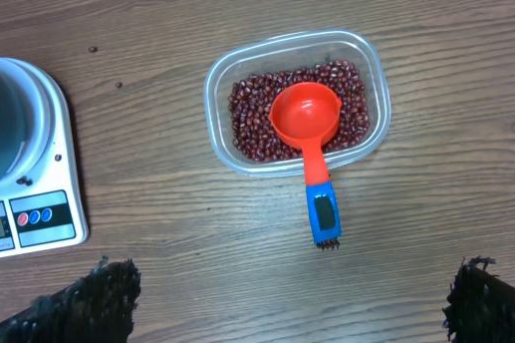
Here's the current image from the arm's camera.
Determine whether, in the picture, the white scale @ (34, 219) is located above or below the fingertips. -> above
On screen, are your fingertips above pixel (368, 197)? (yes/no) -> no
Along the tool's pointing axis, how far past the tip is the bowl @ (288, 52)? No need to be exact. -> about 24 centimeters
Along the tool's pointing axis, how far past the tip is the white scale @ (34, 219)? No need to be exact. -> about 22 centimeters
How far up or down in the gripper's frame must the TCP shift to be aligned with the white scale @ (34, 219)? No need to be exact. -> down 13 centimeters
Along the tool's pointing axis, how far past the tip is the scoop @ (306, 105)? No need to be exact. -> about 24 centimeters
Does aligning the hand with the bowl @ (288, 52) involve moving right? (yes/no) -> no
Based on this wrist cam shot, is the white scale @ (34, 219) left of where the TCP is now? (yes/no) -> yes
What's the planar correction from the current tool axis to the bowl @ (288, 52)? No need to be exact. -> left 1 centimeter; up 4 centimeters
